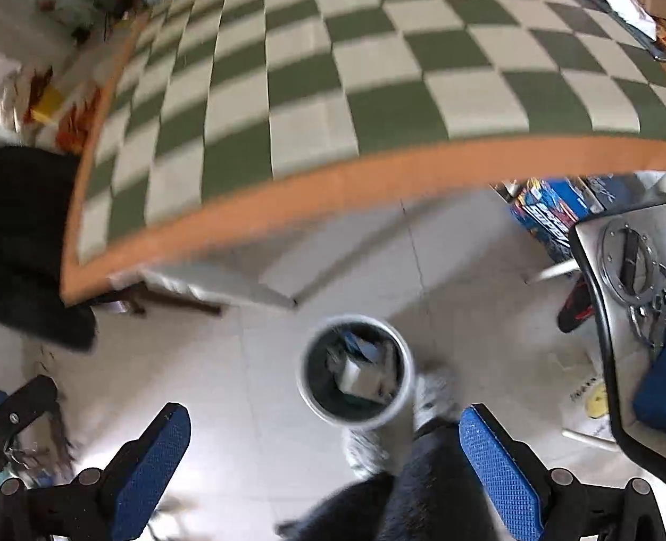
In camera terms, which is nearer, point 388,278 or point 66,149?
point 388,278

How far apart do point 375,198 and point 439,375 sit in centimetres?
70.6

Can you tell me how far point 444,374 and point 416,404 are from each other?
0.371 feet

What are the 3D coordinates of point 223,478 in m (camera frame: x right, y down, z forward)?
(-0.389, 0.721, 0.933)

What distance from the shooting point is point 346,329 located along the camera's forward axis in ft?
2.447

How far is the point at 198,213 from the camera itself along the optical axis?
11.14 inches

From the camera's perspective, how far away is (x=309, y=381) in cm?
70.5

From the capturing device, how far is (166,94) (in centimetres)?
35.4

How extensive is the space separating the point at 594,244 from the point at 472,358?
51.3cm

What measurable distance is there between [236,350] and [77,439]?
120.2 cm

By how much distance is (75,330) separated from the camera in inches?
28.78

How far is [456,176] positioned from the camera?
246 millimetres

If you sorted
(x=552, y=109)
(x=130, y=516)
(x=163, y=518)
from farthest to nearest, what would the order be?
(x=163, y=518) → (x=552, y=109) → (x=130, y=516)

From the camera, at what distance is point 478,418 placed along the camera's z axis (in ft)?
0.311

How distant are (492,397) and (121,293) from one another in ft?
3.416

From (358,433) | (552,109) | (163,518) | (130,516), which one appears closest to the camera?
(130,516)

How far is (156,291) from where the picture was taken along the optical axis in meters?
0.789

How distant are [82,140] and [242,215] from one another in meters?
2.227

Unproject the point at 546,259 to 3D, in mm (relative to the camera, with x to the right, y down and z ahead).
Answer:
(654, -54, 852)

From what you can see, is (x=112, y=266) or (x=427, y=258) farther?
(x=427, y=258)

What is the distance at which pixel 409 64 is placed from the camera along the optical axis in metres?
0.264

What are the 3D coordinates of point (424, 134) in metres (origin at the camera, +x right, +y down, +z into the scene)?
(0.073, -0.112, 0.243)

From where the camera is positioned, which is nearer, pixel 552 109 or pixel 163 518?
pixel 552 109
